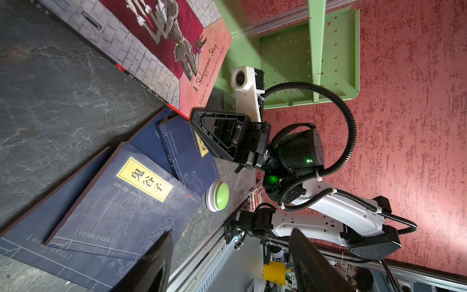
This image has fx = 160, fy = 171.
If a lamp at the camera lit two equally pale objects, which would get less light, the yellow label at [133, 172] or the top book at [166, 41]? -> the yellow label
Suppose the picture were reflected as in a mirror. Where would the top book at [166, 41] sit relative to the gripper, left or right? -> right
Moving the cover at [96, 272] the least distance sideways to touch a side border, which border, left or right, would it touch? -> left
At a constant speed, which of the yellow label at [133, 172] or the top book at [166, 41] would the camera reach sooner if heading straight for it? -> the top book
If pixels are streamed from the bottom row upward, does the yellow label at [133, 172] arrive before the top book at [166, 41]? -> yes
Nudging the yellow label at [133, 172] sideways with fingers on its left side in the camera's view: toward the gripper or away from the gripper? -> toward the gripper
